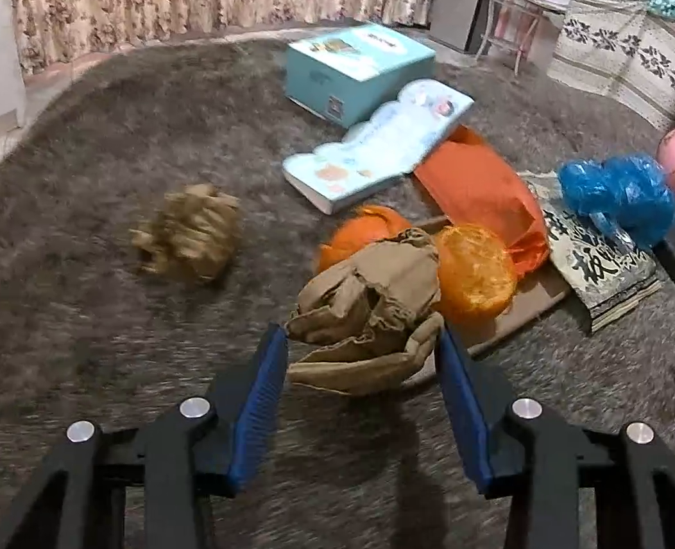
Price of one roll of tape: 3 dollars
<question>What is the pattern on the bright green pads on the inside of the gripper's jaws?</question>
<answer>The pads are blue, with fine ridges.</answer>
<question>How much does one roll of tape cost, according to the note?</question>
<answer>3 dollars</answer>
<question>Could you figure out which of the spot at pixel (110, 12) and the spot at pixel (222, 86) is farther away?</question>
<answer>the spot at pixel (110, 12)</answer>
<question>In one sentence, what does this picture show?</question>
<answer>A two-jawed gripper is over a shaggy rug, around a piece of crumpled paper, with assorted household items and packaging scattered beyond it.</answer>
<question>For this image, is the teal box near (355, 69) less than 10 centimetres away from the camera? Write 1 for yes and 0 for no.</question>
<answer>0</answer>
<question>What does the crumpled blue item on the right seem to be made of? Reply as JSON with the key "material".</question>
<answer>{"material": "plastic"}</answer>
